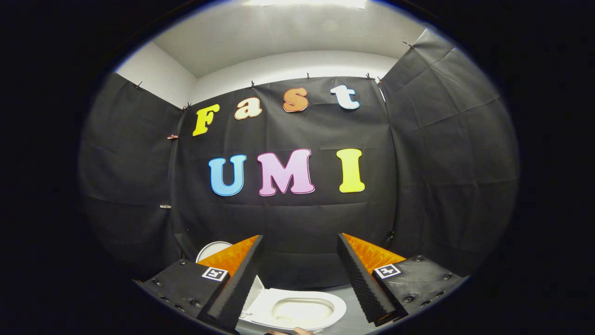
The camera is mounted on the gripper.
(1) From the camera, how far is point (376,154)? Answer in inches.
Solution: 33.7 in.
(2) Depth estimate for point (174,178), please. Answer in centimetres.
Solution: 105.9 cm.
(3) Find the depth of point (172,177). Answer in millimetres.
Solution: 1052 mm.
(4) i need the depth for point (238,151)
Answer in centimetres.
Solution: 100.1 cm.
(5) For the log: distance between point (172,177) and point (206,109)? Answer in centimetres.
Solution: 82.4 cm.
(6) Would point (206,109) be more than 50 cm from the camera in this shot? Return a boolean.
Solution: True
